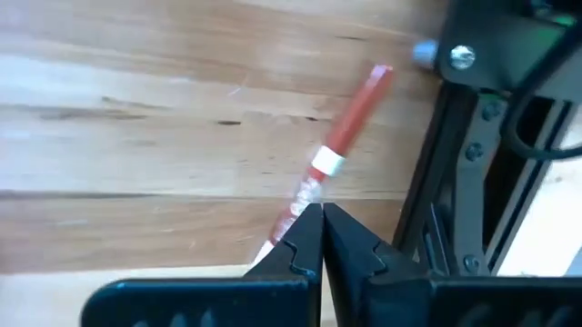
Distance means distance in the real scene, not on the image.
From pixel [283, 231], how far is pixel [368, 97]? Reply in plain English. 9 cm
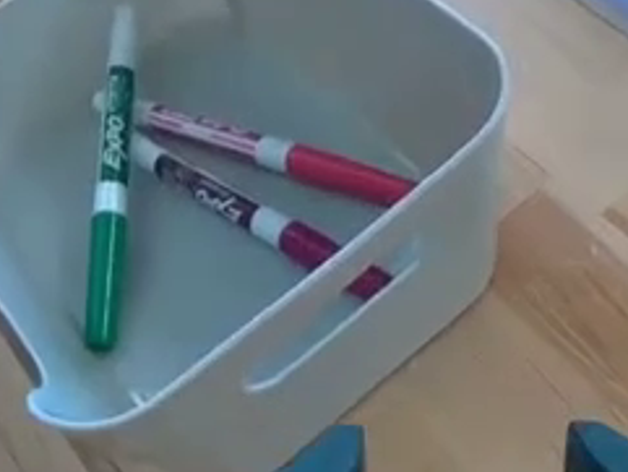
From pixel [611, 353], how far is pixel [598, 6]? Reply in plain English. 14 cm
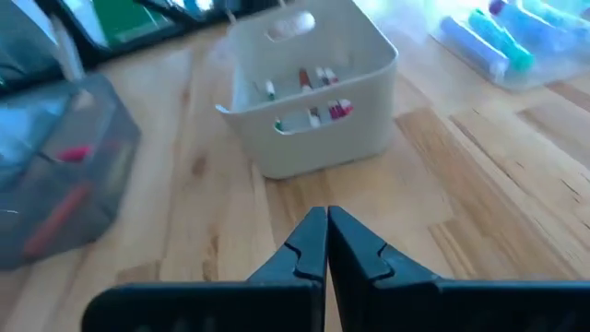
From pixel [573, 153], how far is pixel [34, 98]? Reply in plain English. 54 cm
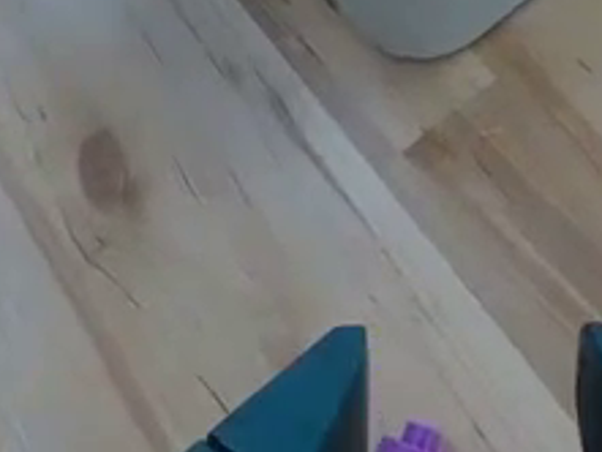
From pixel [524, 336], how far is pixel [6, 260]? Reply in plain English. 16 cm
